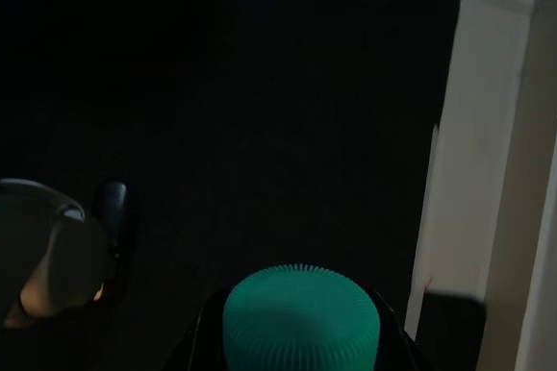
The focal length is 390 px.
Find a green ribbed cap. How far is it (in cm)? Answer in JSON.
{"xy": [301, 326], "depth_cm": 6.5}
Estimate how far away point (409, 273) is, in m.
0.669
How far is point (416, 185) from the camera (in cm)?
67.3
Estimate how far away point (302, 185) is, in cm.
64.1
